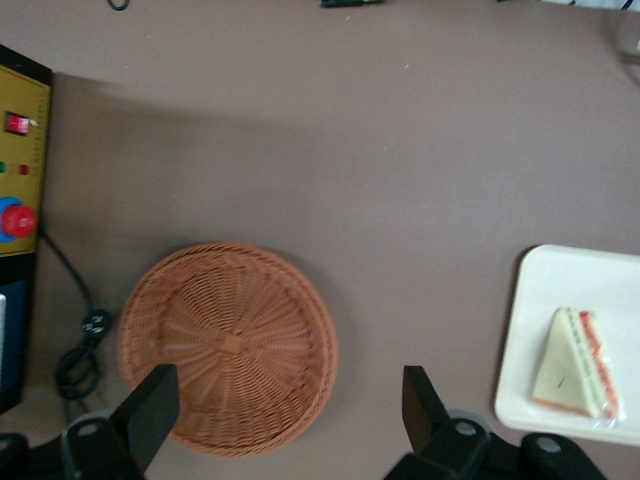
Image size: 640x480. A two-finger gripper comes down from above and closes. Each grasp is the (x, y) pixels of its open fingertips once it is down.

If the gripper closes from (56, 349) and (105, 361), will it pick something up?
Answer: Yes

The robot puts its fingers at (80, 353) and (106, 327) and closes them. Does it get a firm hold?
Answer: No

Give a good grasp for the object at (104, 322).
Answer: [[64, 339], [103, 360]]

